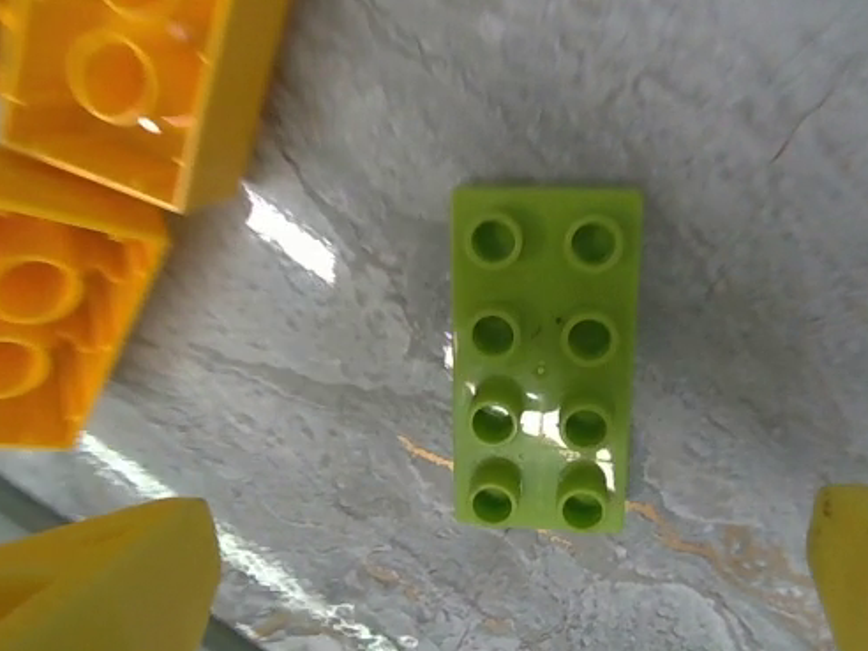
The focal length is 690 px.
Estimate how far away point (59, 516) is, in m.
0.152
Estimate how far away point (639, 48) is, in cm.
11.5
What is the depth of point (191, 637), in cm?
8.7
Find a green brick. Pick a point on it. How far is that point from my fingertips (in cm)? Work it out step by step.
Where the fingertips would meet: pixel (513, 522), depth ≈ 9.3 cm
Green brick: pixel (544, 256), depth ≈ 11.5 cm
Forward = object depth - fingertip depth = 11.5 - 9.3 = 2.2 cm
Right of the fingertips ≈ 0.5 cm
Down from the fingertips ≈ -3.6 cm
Total distance = √(forward² + right² + down²) = √(2.2² + 0.5² + (-3.6)²) = 4.2 cm
